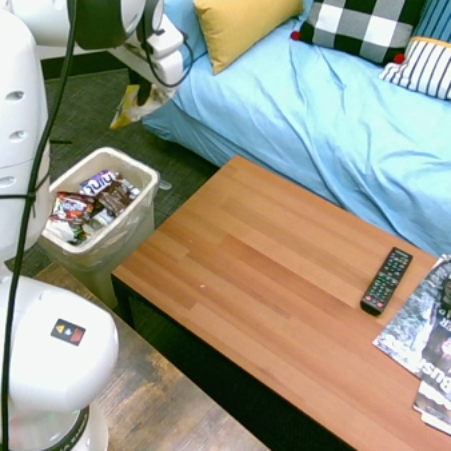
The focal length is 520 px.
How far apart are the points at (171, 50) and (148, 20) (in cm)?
12.5
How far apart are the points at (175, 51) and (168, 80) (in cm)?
5.5
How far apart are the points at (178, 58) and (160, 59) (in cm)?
3.7
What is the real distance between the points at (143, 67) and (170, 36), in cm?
9.5
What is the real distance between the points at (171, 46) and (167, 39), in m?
0.014
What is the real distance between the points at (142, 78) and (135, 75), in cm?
2.2
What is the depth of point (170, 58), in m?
0.944
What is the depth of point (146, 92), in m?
1.076
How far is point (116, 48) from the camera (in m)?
1.037
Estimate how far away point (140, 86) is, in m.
1.061
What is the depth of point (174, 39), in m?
0.934
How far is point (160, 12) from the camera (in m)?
0.858
